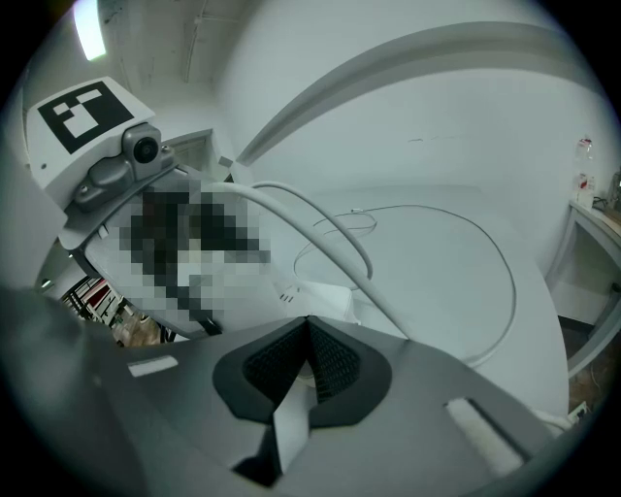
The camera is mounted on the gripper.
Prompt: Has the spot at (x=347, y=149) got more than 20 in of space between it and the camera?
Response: Yes.

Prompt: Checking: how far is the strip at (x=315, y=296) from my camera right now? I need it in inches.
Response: 5.6

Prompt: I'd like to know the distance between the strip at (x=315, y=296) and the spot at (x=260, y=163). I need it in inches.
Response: 87.6

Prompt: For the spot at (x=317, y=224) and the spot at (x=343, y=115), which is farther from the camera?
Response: spot at (x=343, y=115)

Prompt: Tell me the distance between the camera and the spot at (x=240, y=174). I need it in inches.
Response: 86.9

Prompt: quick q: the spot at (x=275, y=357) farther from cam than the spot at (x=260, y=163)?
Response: No.

